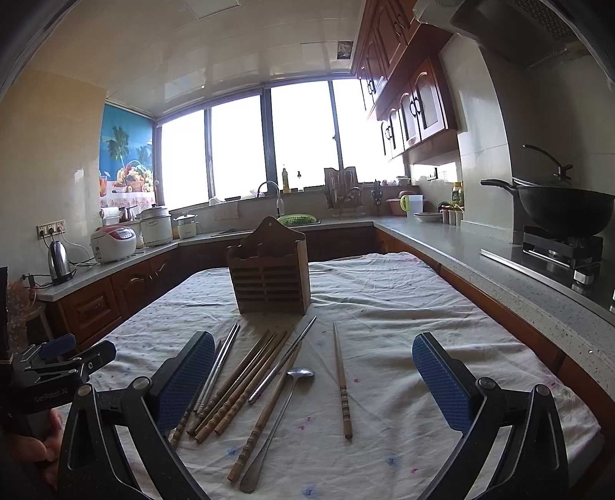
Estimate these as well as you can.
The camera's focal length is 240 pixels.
Does a 10 cm opening suffice to grasp the wooden holder across its width? Return a boolean.
=> False
Q: distance between the wooden holder near (269,269) and the spoon near (277,419)? (in cm) Reply in plain English.
=> Straight line: 27.5 cm.
What distance separates the spoon from the camera? (in cm) Reply in plain English.
=> The spoon sits about 20.3 cm away.
